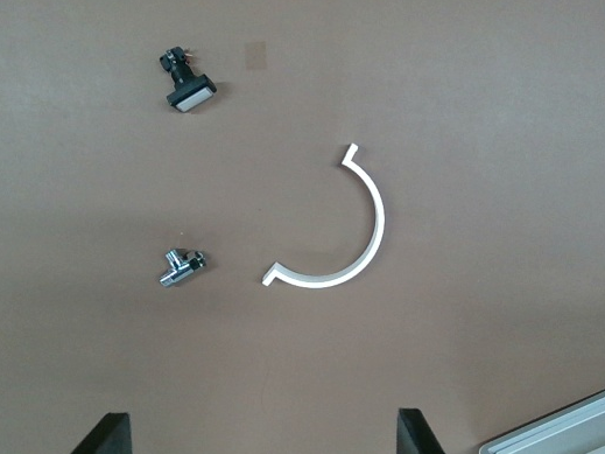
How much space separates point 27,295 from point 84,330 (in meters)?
0.08

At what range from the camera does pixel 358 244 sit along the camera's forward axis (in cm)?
54.3

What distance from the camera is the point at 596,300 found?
55.0 centimetres

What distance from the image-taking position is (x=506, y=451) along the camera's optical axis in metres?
0.56

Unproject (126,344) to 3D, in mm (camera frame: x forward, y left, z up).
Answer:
(568, 226, -151)

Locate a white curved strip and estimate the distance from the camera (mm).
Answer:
[379,216], 521 mm

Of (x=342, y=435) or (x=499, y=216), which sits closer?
(x=499, y=216)

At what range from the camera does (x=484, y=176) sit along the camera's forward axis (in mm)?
529

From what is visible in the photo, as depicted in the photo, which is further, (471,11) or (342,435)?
(342,435)

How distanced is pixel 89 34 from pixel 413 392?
57.8cm

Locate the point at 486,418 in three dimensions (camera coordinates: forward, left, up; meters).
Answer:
(0.577, -0.240, -0.249)

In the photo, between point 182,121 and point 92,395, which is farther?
point 92,395

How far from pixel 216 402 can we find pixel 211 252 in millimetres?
201

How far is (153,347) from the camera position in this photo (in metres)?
0.57

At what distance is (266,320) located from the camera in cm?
56.0

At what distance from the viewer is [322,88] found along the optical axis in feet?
1.69

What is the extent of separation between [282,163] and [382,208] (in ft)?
0.41

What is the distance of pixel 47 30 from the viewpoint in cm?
51.0
